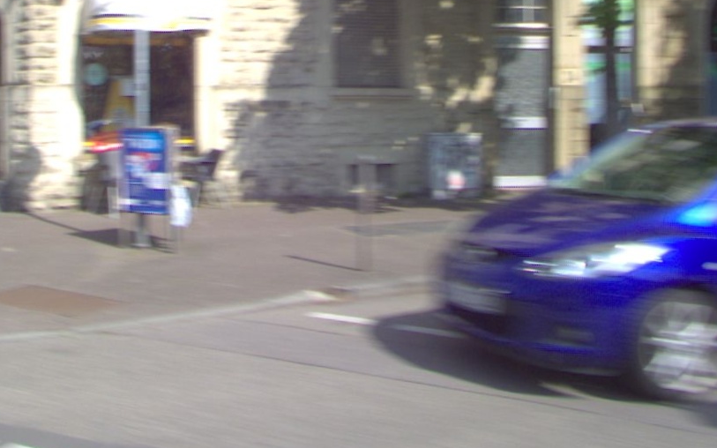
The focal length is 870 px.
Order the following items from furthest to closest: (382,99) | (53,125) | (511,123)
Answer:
(511,123) → (382,99) → (53,125)

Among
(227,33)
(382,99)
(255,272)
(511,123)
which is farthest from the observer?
(511,123)

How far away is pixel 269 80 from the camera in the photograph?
12.7 m

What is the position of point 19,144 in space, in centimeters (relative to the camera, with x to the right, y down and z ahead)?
(-454, -100, 1110)

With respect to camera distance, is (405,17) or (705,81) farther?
(705,81)

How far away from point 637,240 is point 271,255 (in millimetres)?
4601

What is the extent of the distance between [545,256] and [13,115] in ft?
28.2

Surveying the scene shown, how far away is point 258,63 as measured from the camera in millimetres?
12635

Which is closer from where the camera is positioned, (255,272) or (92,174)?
(255,272)

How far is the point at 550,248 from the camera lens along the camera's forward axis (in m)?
4.94

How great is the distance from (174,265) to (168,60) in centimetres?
737

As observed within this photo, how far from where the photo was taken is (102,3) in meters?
10.6

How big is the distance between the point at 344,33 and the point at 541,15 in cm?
386

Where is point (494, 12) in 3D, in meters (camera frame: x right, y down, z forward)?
(2.17, -3.29, 14.16)

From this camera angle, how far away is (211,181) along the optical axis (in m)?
12.3

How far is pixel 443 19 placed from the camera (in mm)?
13845

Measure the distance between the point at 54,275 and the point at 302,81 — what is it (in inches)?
241

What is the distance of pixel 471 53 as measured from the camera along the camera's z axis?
14125 millimetres

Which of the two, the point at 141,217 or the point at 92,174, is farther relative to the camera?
the point at 92,174

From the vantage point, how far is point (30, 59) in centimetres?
1094

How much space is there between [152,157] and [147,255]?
39.6 inches

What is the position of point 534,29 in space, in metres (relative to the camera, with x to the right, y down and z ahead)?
(2.89, -3.12, 14.64)

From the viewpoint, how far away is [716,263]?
486cm
